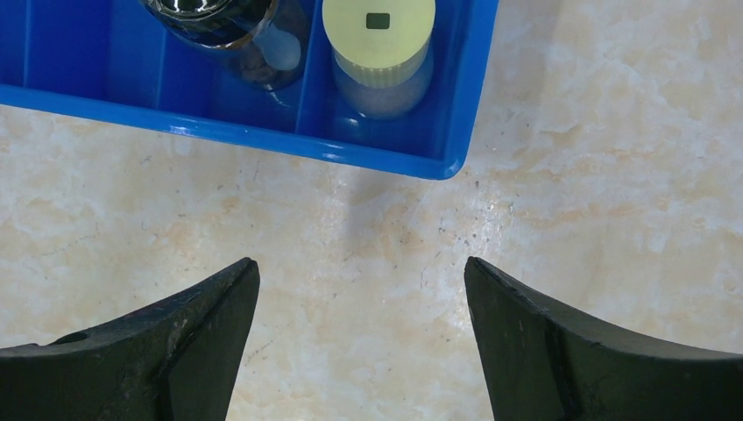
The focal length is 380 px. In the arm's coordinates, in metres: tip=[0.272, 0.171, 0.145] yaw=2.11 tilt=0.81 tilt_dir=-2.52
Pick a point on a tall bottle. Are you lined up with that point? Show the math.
Tall bottle: pixel (251, 32)
Spot straight below the gripper: (380, 229)
Gap right in the picture ≈ -0.056 m
Gap up in the picture ≈ 0.102 m
Picture right, in the arm's axes = (cos(yaw), sin(yaw)) = (cos(2.11), sin(2.11)) = (-0.513, 0.858)
Picture up, in the arm's axes = (-sin(yaw), cos(yaw)) = (-0.858, -0.513)
Move = gap right × picture right + gap up × picture up = -0.056 × (-0.513, 0.858) + 0.102 × (-0.858, -0.513) = (-0.059, -0.100) m
New position = tip + move = (0.272, 0.171) + (-0.059, -0.100) = (0.213, 0.071) m
Length of the move = √((-0.059)² + (-0.100)²) = 0.116 m
Lined up (within 0.02 m)? 0.116 ≥ 0.02, so no
